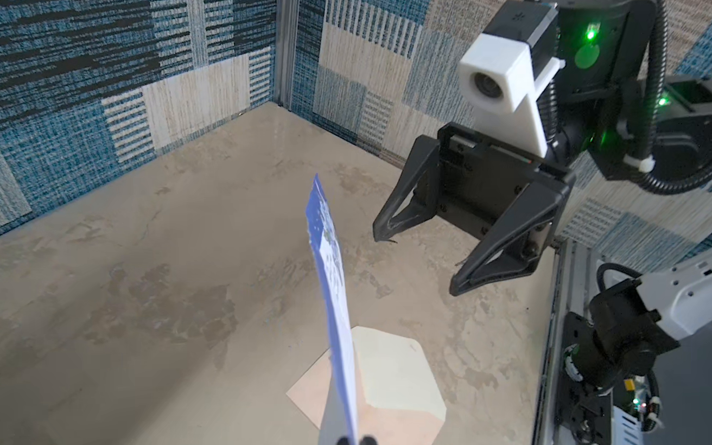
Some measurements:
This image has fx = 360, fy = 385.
Measured from the camera, pixel (706, 311) is thirty-eight centimetres away.
The camera depth at pixel (512, 319) is fifty-seven centimetres.
The vector from pixel (706, 311) to pixel (199, 39) has a length of eighty-two centimetres.
Depth-wise, of pixel (680, 26) and pixel (577, 278), the nearer is pixel (680, 26).
In this image, the depth of pixel (199, 39) is roughly sixty-eight centimetres.
Pixel (140, 96) is at a depth of sixty-two centimetres.
